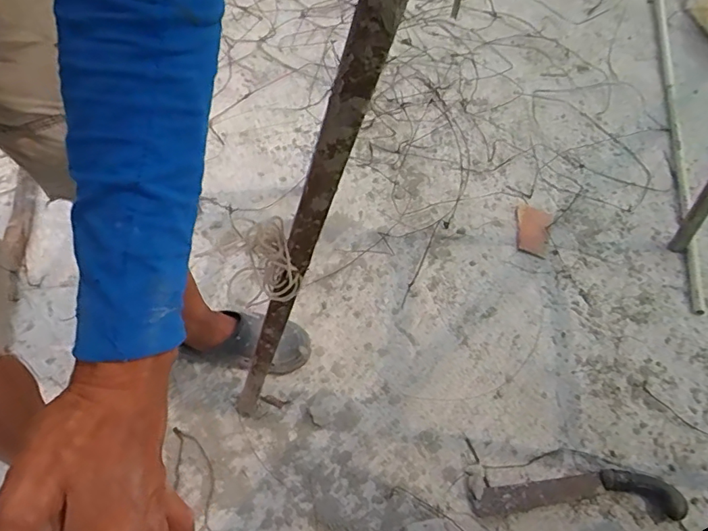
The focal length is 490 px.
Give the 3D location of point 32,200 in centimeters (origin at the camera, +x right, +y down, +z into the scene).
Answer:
(-72.8, -14.6, 111.7)

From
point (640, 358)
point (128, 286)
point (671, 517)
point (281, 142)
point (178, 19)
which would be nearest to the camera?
point (178, 19)

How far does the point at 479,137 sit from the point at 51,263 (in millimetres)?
1085

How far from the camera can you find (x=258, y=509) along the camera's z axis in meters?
0.80

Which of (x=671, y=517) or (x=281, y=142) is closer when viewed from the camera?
(x=671, y=517)

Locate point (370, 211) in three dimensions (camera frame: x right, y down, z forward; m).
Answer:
(0.041, -0.133, 1.189)

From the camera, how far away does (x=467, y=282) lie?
42.74 inches

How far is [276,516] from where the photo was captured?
796 mm

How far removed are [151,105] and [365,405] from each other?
0.78m

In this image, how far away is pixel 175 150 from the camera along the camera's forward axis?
244mm

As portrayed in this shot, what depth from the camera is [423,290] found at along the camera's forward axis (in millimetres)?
1060

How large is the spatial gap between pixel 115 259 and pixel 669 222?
133.7cm

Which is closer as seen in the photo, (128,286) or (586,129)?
(128,286)

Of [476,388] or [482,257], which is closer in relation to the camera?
[476,388]

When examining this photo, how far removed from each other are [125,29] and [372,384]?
0.81 metres

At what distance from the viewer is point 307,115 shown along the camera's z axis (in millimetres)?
1348

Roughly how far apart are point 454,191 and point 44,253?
0.94 metres

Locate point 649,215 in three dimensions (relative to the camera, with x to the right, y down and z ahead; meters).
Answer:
(0.769, -0.131, 1.249)

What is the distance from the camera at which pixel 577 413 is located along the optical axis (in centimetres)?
93.2

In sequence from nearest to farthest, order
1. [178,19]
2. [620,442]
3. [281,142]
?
[178,19] < [620,442] < [281,142]

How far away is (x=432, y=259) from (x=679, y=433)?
1.934 feet

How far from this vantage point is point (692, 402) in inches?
37.76

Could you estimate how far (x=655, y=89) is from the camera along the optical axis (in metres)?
1.51
